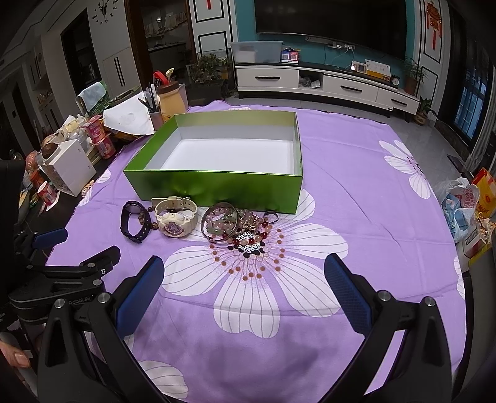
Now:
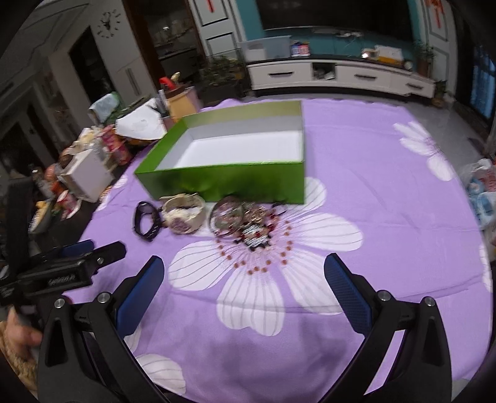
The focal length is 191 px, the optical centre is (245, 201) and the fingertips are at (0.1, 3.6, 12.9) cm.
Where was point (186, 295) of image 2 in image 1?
[180, 300]
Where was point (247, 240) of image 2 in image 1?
[241, 246]
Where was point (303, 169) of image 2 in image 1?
[300, 182]
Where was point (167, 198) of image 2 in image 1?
[158, 200]
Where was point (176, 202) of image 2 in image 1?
[167, 204]
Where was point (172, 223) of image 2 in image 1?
[165, 226]
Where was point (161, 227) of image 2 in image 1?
[150, 228]
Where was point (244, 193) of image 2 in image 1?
[236, 200]
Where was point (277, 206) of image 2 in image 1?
[269, 215]
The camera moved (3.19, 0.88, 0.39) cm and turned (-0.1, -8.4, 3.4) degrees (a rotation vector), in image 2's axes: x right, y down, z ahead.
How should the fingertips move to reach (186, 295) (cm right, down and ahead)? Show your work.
Same point in image 1: (180, 300)
Lens distortion: large, but it mostly cancels out here
With the camera's turn undone = (180, 300) rotated by (0.1, 8.4, -3.4) degrees = (216, 299)
Disparity in x = 216 - 186 = 30 px
Pixels from centre = 216 - 245 = -29 px
Depth = (focal length × move right - pixels from centre × move ahead) / disparity = (191 × 3.19 - (-29) × 0.39) / 30 = (609.29 - (-11.31)) / 30 = 620.6 / 30 = 20.7 cm
Right of the camera ≈ -7.3 cm
Down from the camera ≈ 11.6 cm
From the fingertips = (right, down, depth) - fingertips = (-7.3, 11.6, 20.7) - (0.1, 3.6, 12.9) = (-7.4, 8.0, 7.8) cm
Between the fingers? no
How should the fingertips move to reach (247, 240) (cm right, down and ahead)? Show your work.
Same point in image 1: (241, 246)
Lens distortion: small
With the camera's turn undone = (241, 246) rotated by (0.1, 8.4, -3.4) degrees = (272, 245)
Disparity in x = 272 - 247 = 25 px
Pixels from centre = 272 - 245 = 27 px
Depth = (focal length × move right - pixels from centre × move ahead) / disparity = (191 × 3.19 - 27 × 0.39) / 25 = (609.29 - 10.53) / 25 = 598.76 / 25 = 24.0 cm
Right of the camera = (x - centre x) × depth / focal length = (247 - 245) × 24.0 / 191 = 0.3 cm
Down from the camera = (y - centre y) × depth / focal length = (240 - 201) × 24.0 / 191 = 4.9 cm
From the fingertips = (right, down, depth) - fingertips = (0.3, 4.9, 24.0) - (0.1, 3.6, 12.9) = (0.2, 1.3, 11.1) cm
Between the fingers? no
